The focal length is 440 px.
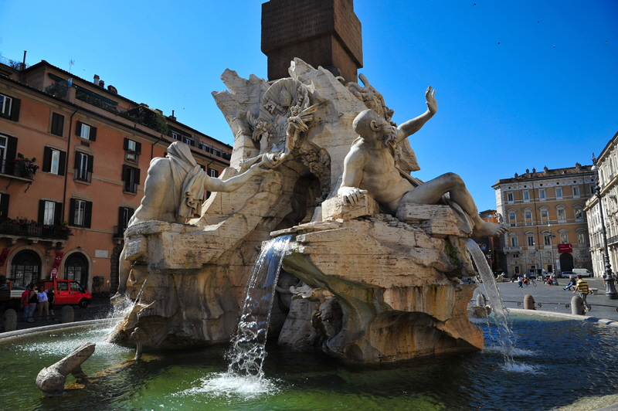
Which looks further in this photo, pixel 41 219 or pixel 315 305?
pixel 41 219

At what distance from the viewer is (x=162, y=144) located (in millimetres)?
27906

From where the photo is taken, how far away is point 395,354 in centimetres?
554

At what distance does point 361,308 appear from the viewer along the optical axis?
541 cm

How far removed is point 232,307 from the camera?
7473mm

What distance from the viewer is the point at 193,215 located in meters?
7.50

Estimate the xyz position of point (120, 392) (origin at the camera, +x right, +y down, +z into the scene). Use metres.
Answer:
(-2.00, 1.99, 4.66)

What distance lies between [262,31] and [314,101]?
11.0 feet

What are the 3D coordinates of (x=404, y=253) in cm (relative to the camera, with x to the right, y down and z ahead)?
(114, 57, 525)

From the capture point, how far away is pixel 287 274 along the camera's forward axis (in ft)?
26.7

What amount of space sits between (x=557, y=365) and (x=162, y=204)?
6.11m

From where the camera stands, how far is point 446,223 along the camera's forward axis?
221 inches

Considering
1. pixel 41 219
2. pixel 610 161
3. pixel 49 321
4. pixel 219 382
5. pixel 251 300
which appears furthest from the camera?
pixel 610 161

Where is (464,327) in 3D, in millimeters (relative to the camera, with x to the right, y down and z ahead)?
(2101, 1642, 5902)

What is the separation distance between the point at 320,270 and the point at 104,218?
22.6m

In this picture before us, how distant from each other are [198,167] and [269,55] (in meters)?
3.94

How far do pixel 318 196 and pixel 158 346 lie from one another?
13.0ft

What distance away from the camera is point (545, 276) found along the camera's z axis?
4447 centimetres

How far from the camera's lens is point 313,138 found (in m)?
7.74

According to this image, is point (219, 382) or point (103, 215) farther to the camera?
point (103, 215)

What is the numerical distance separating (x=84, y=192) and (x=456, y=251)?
74.5ft

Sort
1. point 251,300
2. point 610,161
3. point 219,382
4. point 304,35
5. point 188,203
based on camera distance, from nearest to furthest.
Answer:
point 219,382
point 251,300
point 188,203
point 304,35
point 610,161
